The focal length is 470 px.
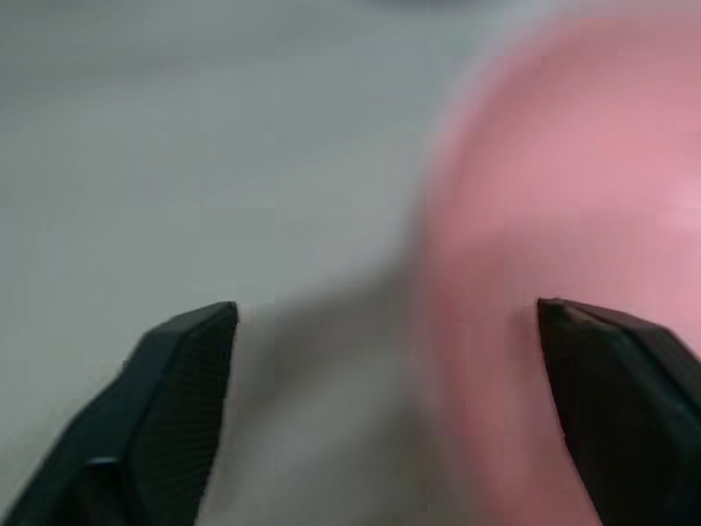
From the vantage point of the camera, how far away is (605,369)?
0.073 m

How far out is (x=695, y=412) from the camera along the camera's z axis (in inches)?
2.39

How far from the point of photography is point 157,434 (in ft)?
0.210

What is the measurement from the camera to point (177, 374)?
0.071 metres

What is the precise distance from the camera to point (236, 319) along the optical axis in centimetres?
10.4

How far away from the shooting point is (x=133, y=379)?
6.6cm

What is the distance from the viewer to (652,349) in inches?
2.75

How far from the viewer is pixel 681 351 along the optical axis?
0.070 meters

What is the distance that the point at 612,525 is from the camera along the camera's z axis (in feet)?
0.238
